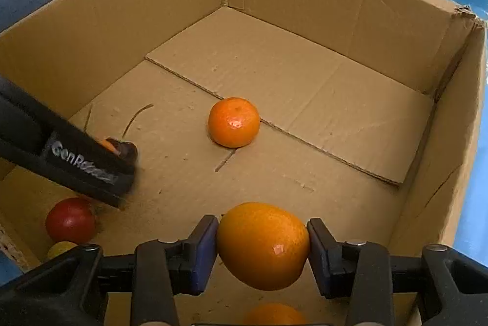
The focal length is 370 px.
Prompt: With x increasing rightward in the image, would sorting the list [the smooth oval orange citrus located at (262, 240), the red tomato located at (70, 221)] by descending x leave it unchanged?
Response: yes

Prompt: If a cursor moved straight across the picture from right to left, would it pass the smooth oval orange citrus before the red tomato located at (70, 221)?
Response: yes

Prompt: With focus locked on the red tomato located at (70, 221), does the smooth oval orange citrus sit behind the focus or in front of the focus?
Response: in front of the focus

